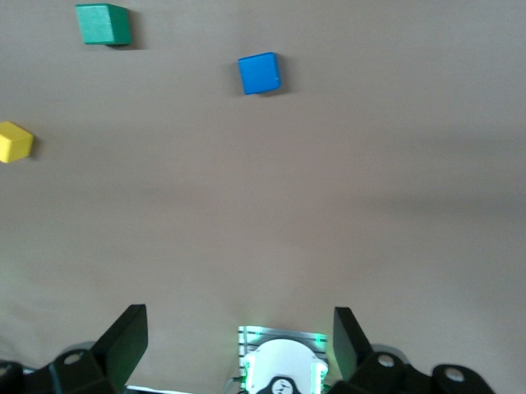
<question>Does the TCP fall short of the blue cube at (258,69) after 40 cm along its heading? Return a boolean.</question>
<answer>false</answer>
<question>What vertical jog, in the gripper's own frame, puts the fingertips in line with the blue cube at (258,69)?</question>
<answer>up: 20.6 cm</answer>
